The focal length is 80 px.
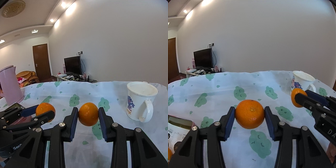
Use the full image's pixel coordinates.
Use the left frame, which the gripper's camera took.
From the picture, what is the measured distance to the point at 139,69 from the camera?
0.903m

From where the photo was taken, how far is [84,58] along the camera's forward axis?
1765mm

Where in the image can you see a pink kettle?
(9,85)

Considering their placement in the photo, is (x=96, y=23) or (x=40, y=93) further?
(x=96, y=23)

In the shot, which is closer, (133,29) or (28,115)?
(28,115)

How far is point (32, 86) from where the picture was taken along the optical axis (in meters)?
0.435

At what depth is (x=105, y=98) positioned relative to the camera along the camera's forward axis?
300 mm

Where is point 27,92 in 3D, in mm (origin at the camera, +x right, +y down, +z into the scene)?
(-375, 51, 422)

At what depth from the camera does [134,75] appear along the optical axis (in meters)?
0.984

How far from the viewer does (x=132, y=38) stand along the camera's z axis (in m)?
0.841

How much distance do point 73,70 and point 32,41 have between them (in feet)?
11.402

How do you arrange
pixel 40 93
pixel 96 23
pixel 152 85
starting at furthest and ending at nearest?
pixel 96 23 > pixel 40 93 > pixel 152 85

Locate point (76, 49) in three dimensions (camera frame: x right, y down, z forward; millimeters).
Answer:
(-212, -909, 1929)

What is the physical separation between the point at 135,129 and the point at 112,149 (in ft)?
0.369

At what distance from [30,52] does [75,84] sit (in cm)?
443.4

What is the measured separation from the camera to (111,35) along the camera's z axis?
1076 mm

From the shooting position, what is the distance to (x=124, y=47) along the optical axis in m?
0.989

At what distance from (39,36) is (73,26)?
295.8 cm
